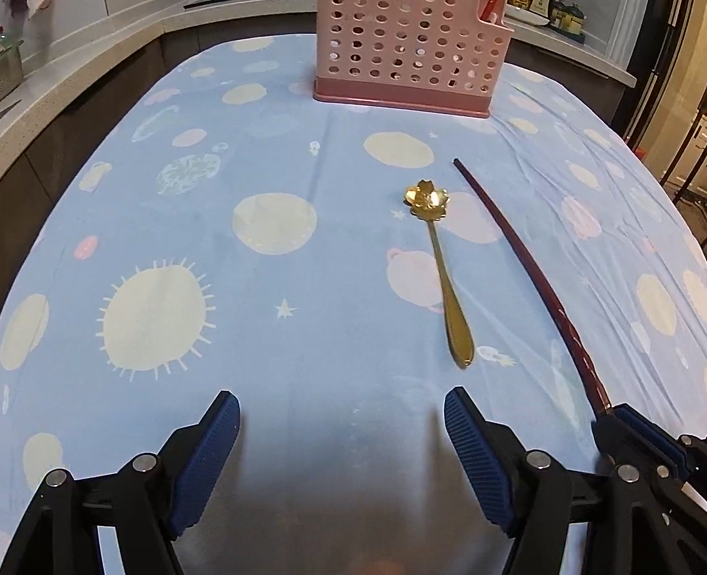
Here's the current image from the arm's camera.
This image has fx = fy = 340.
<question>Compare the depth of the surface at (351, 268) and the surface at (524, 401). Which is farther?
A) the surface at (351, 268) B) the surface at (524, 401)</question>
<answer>A)</answer>
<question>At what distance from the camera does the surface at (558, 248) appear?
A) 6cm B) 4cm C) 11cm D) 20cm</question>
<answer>D)</answer>
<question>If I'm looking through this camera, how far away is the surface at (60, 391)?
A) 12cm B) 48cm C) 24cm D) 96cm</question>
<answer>A)</answer>
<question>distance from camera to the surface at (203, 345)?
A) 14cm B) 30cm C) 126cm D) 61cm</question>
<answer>A)</answer>
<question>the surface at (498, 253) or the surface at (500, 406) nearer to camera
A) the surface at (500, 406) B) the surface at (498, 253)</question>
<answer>A)</answer>
